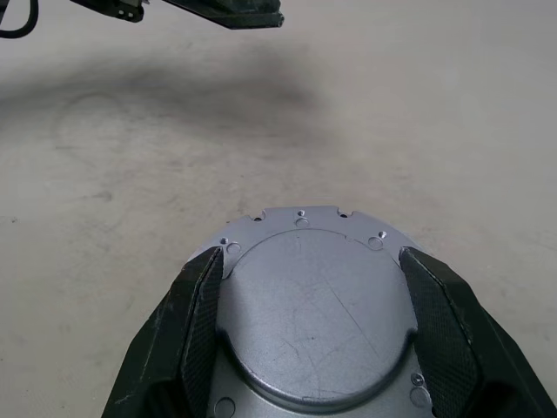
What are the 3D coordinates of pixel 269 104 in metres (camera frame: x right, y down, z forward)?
(-0.003, -0.063, 0.207)

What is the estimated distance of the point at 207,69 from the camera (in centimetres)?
23.7

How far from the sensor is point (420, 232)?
0.142 meters

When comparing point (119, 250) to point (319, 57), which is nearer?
point (119, 250)

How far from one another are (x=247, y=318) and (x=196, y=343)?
0.022m

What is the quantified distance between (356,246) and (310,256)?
0.015 metres

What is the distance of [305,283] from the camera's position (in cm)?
9.9

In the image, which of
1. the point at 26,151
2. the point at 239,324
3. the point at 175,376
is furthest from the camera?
the point at 26,151

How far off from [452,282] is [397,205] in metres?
0.075

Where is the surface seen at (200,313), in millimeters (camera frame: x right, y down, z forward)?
(-16, 24, 77)

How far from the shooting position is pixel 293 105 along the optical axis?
0.673 ft

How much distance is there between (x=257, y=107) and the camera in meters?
0.205

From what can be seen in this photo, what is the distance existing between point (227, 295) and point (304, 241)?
30 mm

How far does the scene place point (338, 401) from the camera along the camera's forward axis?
0.078 m

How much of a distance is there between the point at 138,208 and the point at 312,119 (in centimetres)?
10.5

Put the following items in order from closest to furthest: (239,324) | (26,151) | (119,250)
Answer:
(239,324), (119,250), (26,151)

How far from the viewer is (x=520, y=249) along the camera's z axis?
0.439ft

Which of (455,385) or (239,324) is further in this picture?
(239,324)

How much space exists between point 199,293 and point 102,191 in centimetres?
11.3

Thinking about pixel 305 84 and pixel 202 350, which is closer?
pixel 202 350

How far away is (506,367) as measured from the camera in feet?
0.205

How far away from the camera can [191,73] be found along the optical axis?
0.234m

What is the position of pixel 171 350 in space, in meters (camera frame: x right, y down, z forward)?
(-0.020, 0.027, 0.065)
